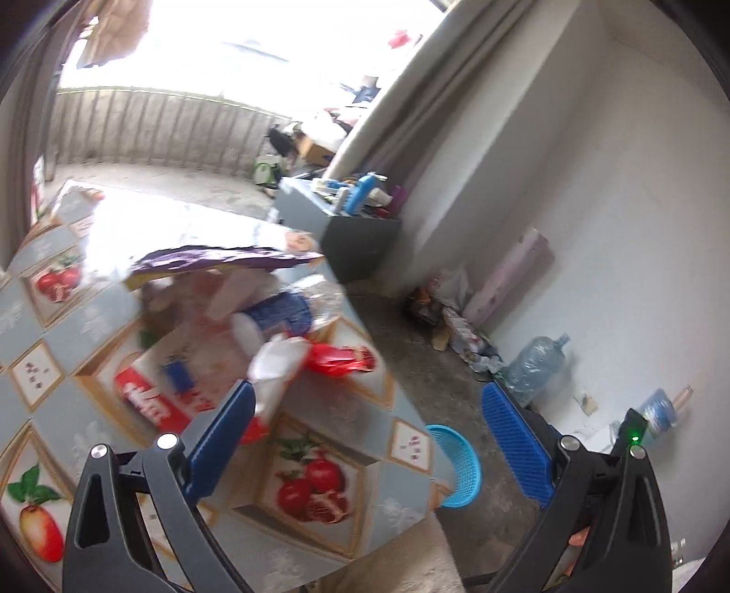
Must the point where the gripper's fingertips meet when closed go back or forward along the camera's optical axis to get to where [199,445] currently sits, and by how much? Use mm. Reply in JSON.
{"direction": "back", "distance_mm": 67}

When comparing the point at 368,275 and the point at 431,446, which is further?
the point at 368,275

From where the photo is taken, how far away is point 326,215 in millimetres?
980

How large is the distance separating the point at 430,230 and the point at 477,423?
95.7cm

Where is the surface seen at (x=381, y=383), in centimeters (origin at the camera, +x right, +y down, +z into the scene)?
(2.1, 10.4, 37.3)

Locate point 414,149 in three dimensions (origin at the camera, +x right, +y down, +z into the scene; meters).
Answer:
(0.268, -0.854, 1.341)

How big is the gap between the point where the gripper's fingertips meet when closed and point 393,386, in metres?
0.26

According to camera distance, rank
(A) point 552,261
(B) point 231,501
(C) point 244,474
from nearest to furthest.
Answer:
(B) point 231,501, (C) point 244,474, (A) point 552,261

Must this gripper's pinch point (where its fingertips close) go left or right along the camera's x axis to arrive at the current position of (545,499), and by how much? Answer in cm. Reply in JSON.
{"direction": "right", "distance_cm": 5.0}

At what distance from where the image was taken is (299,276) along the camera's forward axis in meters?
0.47

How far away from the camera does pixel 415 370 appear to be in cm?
118.6

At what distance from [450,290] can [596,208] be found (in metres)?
1.07

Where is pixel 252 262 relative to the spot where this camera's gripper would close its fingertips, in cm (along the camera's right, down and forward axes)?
(-10.0, -7.4, 10.3)

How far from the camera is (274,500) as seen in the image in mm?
195

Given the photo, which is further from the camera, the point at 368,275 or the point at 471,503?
the point at 368,275

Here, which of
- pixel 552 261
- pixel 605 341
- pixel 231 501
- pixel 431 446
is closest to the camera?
pixel 231 501

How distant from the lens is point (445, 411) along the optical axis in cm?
107.5

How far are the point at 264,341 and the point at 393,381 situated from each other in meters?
0.20

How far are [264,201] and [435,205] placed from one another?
3.596 ft

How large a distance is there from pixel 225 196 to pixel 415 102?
123.5 cm

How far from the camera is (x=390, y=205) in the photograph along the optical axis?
1305 millimetres

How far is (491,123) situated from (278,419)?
147.5 cm

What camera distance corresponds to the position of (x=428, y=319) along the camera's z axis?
4.612 feet

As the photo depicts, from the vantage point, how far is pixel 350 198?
103.6 centimetres

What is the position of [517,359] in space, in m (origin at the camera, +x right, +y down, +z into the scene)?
(0.842, 0.291, 1.387)

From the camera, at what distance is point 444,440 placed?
0.74m

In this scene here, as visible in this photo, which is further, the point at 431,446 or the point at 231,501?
the point at 431,446
